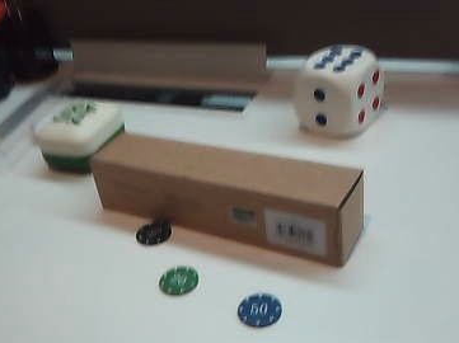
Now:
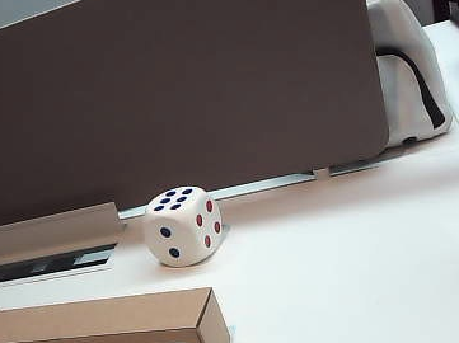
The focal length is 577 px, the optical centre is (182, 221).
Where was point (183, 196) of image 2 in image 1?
[350, 59]
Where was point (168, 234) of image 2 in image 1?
[321, 97]
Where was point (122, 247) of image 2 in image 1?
[264, 98]
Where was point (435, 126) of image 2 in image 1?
out of view
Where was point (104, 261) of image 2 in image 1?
[241, 108]
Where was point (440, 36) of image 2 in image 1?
out of view
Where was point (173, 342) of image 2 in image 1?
[307, 215]
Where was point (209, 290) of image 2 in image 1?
[359, 172]
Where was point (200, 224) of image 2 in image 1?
[360, 95]
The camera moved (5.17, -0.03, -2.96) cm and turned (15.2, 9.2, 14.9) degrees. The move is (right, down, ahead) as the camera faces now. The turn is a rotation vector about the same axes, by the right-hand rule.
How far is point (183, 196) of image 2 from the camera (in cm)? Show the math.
In image 1: (350, 59)
Lens distortion: small
With the camera's turn undone = (350, 59) rotated by (-15.2, -9.2, -14.9) degrees = (224, 194)
Shift in x = 224 − 183 = 41 px
Pixels from centre = 224 − 182 = 42 px
Depth = (focal length × move right − pixels from centre × move ahead) ÷ shift = (577 × 5.17 − 42 × (-2.96)) ÷ 41 = (2983.09 − (-124.32)) ÷ 41 = 3107.41 ÷ 41 = 75.8 cm
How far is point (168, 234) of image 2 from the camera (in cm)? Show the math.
In image 1: (321, 97)
Lens distortion: small
With the camera's turn undone = (321, 97) rotated by (-15.2, -9.2, -14.9) degrees = (209, 233)
Shift in x = 209 − 168 = 41 px
Pixels from centre = 209 − 182 = 27 px
Depth = (focal length × move right − pixels from centre × move ahead) ÷ shift = (577 × 5.17 − 27 × (-2.96)) ÷ 41 = (2983.09 − (-79.92)) ÷ 41 = 3063.01 ÷ 41 = 74.7 cm
